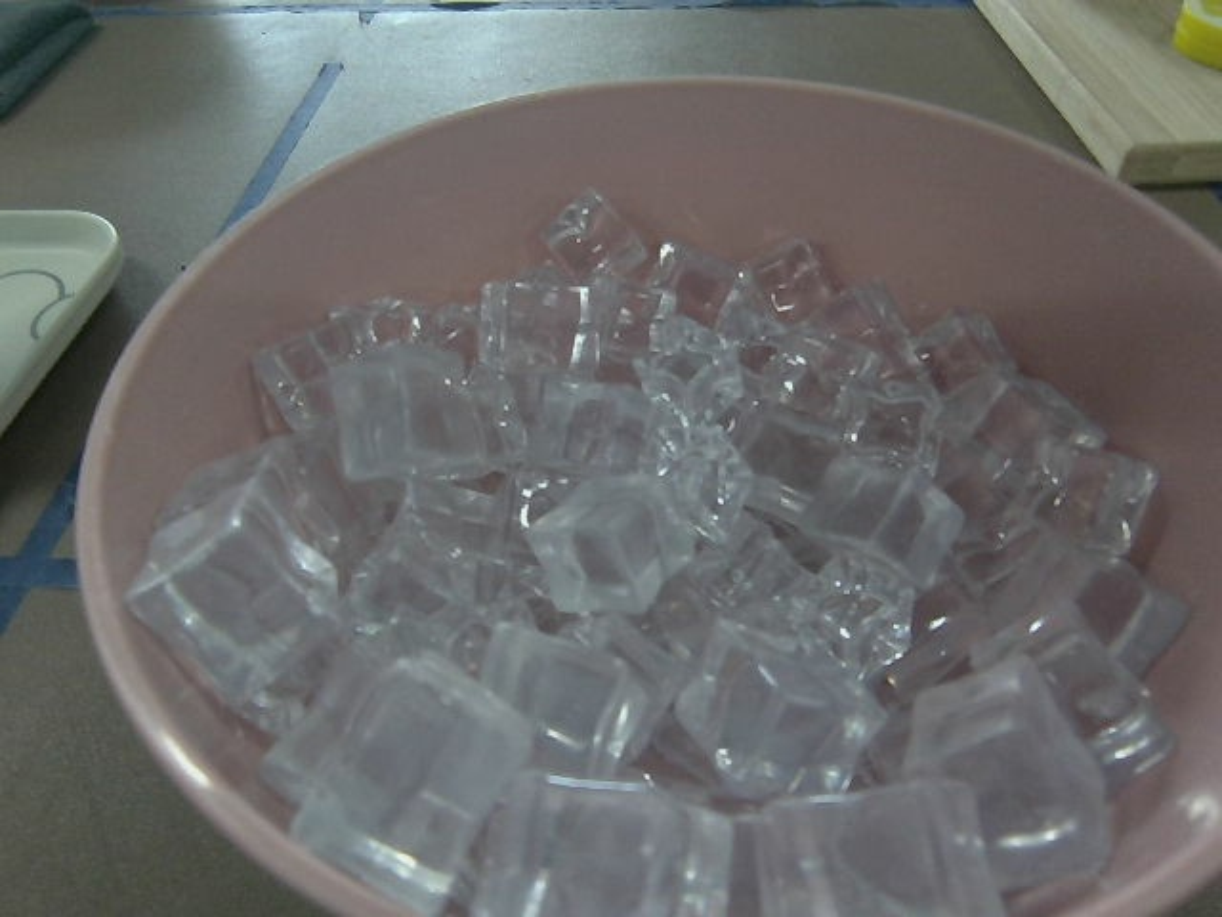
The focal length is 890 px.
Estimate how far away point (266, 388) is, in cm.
18.6
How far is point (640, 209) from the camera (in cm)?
23.1
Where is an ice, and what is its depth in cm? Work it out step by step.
Location: (430, 749)
Opposite edges: (343, 735), (484, 818)
Size in pixels = √((484 - 343)² + (818 - 735)²) = 164 px
Actual size ≈ 2.4 cm
Depth = focal length · actual size / size in pixels = 890 · 2.4 / 164 = 13.0 cm
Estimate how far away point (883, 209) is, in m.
0.218
